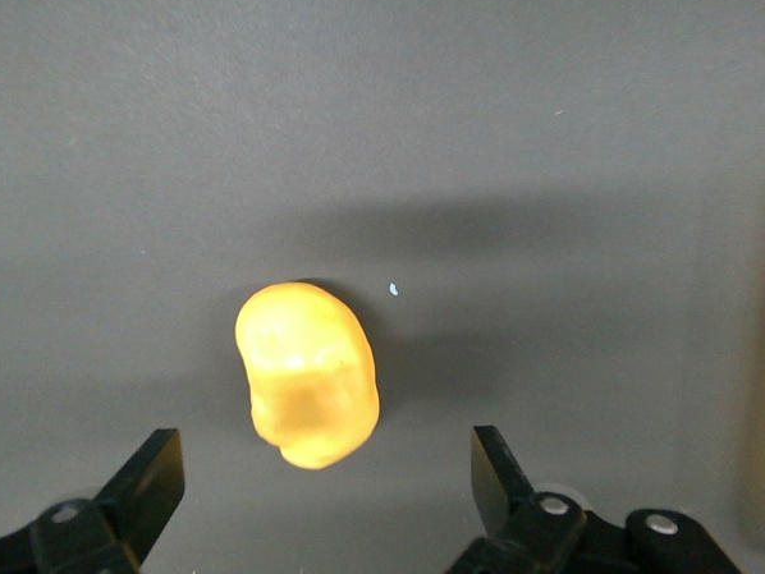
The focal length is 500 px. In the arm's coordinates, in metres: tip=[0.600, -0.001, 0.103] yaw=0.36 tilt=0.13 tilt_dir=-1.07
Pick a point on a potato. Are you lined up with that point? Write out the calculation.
Potato: pixel (307, 370)
Where the gripper would land: (333, 382)
Offset right in the picture ~ -0.011 m
Offset up in the picture ~ 0.006 m
Picture right, in the arm's axes = (cos(yaw), sin(yaw)) = (cos(0.36), sin(0.36)) = (0.936, 0.352)
Picture up, in the arm's axes = (-sin(yaw), cos(yaw)) = (-0.352, 0.936)
Move = offset right * picture right + offset up * picture up = -0.011 * (0.936, 0.352) + 0.006 * (-0.352, 0.936) = (-0.012, 0.002) m
Target = tip + move = (0.600, -0.001) + (-0.012, 0.002) = (0.588, 0.001) m
Length of the move = sqrt((-0.012)**2 + 0.002**2) = 0.012 m
Lined up (within 0.02 m)? 0.012 < 0.02, so yes
